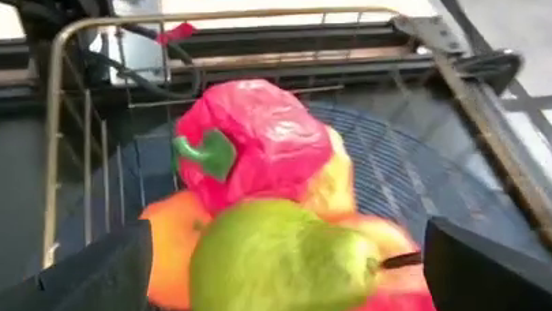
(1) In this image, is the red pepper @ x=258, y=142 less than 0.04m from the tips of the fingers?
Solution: no
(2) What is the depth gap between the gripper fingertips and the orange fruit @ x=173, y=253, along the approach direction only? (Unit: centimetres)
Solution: The forward distance from the fingertips along the gripper's axis to the orange fruit @ x=173, y=253 is 9.6cm.
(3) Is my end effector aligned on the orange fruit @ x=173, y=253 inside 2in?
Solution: no
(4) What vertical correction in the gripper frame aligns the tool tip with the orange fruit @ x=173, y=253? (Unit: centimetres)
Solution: In the end effector's frame, the vertical correction needed to align with the orange fruit @ x=173, y=253 is 6.3cm down.
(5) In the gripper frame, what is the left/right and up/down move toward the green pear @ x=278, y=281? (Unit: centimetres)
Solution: Aligning the claw with the green pear @ x=278, y=281 in the gripper's frame takes 0.2cm left and 4.3cm down.
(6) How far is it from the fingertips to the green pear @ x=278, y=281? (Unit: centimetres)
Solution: The green pear @ x=278, y=281 sits 6.1cm from the gripper's fingertips.
